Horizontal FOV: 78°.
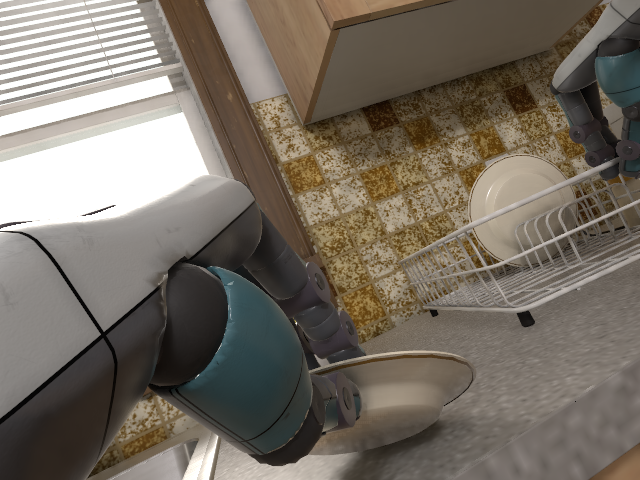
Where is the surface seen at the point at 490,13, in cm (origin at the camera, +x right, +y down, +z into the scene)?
(35.1, -46.6, 82.1)

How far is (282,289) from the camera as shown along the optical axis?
0.18m

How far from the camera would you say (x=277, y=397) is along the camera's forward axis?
10.9cm

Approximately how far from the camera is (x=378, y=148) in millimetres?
978

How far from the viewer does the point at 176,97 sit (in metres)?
0.97

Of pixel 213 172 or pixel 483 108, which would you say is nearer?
pixel 213 172

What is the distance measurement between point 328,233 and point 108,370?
83.3 centimetres

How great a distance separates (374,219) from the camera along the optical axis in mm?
931

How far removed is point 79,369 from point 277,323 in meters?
0.05

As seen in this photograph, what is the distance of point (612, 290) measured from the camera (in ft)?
1.38

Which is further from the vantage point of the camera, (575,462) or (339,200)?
(339,200)

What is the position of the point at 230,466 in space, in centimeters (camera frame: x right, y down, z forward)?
(-9.0, 22.9, 40.3)

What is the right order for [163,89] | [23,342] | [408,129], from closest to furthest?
[23,342] → [408,129] → [163,89]

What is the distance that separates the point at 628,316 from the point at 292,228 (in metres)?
0.63

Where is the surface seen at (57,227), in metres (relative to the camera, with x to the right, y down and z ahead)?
(-0.052, -0.002, 0.078)

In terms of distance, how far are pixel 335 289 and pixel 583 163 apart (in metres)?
0.79

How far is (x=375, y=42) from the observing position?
0.74 m

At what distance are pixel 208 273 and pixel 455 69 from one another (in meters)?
1.07

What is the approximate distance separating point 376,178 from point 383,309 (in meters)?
0.31

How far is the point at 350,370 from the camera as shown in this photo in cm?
19.8

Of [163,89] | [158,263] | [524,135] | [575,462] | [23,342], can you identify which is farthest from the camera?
[163,89]

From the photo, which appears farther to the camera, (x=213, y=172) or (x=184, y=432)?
(x=213, y=172)

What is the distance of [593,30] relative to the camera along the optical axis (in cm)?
37.1
